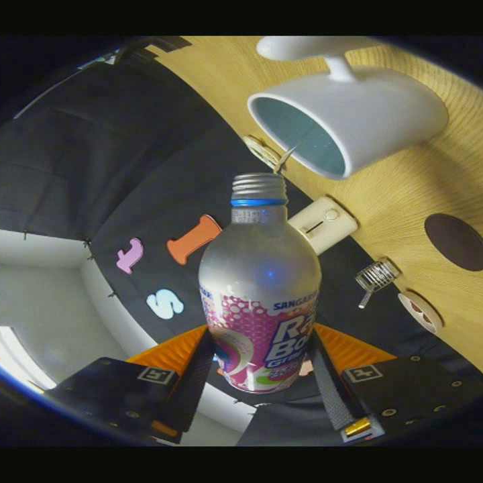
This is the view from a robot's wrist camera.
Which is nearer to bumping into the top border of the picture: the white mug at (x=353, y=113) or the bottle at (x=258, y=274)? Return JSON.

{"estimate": "the white mug"}

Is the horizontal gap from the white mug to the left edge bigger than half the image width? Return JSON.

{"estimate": "yes"}

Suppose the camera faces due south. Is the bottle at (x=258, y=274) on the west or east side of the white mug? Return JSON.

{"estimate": "east"}

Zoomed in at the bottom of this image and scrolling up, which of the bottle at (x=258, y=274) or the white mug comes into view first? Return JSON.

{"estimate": "the bottle"}

